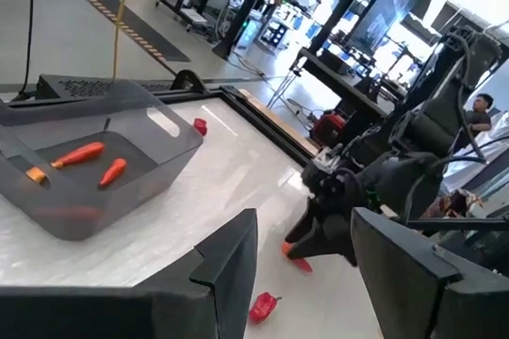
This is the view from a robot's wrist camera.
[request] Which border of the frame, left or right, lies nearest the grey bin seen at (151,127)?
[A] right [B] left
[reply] B
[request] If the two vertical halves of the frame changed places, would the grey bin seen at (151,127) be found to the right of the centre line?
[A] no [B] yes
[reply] B
